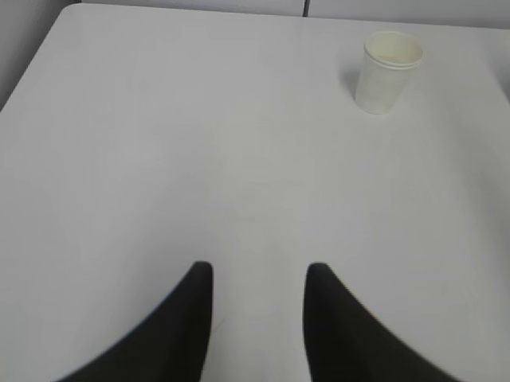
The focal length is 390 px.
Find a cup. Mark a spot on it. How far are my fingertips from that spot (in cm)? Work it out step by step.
Where the fingertips would meet: pixel (262, 281), depth ≈ 12.0 cm
Cup: pixel (394, 53), depth ≈ 51.4 cm
Forward = object depth - fingertip depth = 51.4 - 12.0 = 39.4 cm
Right of the fingertips ≈ 17.9 cm
Down from the fingertips ≈ -19.4 cm
Straight-line distance = √(forward² + right² + down²) = √(39.4² + 17.9² + (-19.4)²) = 47.4 cm
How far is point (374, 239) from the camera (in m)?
0.397
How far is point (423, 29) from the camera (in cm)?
67.3
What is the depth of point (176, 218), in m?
0.399
